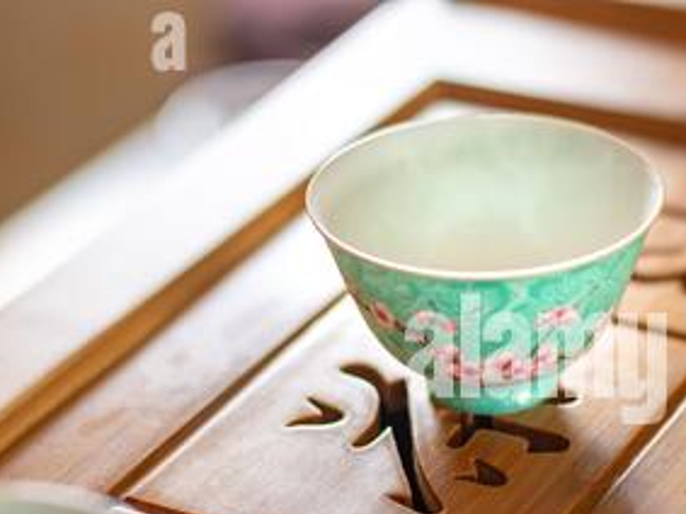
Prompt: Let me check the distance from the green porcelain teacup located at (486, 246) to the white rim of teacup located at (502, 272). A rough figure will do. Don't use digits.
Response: Six centimetres

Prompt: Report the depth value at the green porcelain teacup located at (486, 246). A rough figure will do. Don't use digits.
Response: Sixty centimetres

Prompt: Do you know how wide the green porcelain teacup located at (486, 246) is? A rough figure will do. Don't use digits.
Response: Six centimetres

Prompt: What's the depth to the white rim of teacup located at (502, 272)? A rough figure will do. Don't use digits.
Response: Fifty-four centimetres

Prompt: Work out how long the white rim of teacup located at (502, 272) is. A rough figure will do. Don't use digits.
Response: Six centimetres

